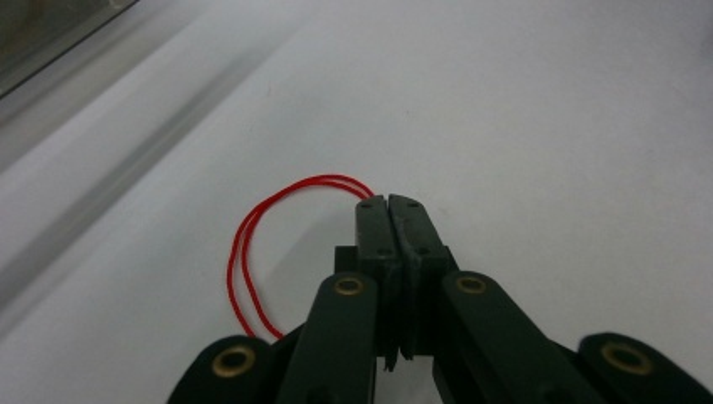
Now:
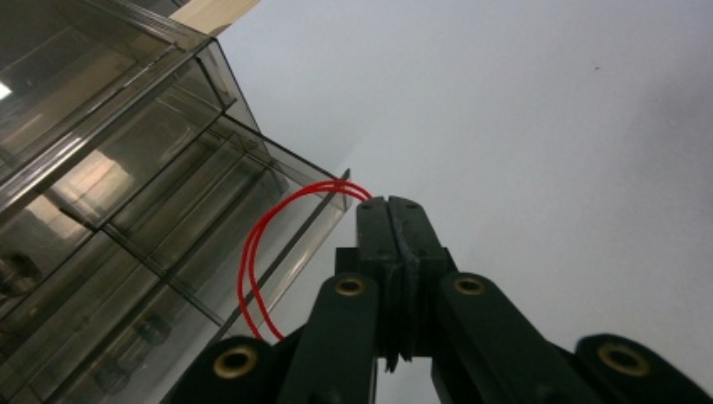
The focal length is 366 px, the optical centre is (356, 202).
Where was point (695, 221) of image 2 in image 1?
[663, 60]
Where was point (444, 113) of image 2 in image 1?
out of view
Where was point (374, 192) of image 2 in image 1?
[256, 9]
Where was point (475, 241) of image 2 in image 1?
[386, 68]
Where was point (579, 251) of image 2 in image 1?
[521, 85]
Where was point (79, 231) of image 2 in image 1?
out of view
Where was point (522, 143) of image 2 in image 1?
out of view
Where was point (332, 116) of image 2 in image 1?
out of view
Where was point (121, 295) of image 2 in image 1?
out of view
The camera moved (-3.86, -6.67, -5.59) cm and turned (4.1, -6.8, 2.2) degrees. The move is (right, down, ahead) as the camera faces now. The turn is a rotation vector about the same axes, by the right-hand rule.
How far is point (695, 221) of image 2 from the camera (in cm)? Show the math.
Same point in image 1: (663, 60)
Lens distortion: small
Without the rotation = (663, 60) rotated by (-4.1, 6.8, -2.2) degrees = (729, 62)
Parallax in y = 62 - 221 = -159 px
Pixels from centre = 62 - 202 = -140 px
Depth = (focal length * move down - pixels from centre * move ahead) / parallax = (366 * (-6.67) - (-140) * (-5.59)) / (-159) = (-2441.22 - 782.6) / (-159) = -3223.82 / (-159) = 20.3 cm
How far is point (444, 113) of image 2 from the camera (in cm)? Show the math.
Same point in image 1: out of view, so can't triangulate
Depth ≈ 25.5 cm
